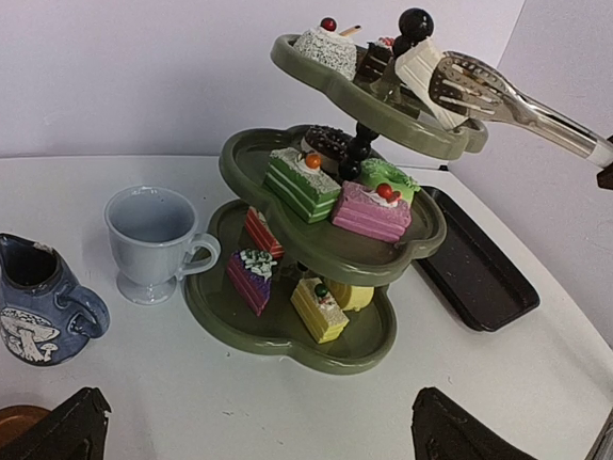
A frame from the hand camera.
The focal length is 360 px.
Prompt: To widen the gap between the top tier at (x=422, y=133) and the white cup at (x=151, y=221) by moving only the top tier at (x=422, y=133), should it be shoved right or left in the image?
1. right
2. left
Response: 1

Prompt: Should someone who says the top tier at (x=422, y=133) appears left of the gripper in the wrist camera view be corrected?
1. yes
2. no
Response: 1

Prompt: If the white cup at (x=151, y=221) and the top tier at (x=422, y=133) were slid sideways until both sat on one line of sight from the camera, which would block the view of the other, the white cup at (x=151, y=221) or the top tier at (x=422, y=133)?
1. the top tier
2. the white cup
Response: 1

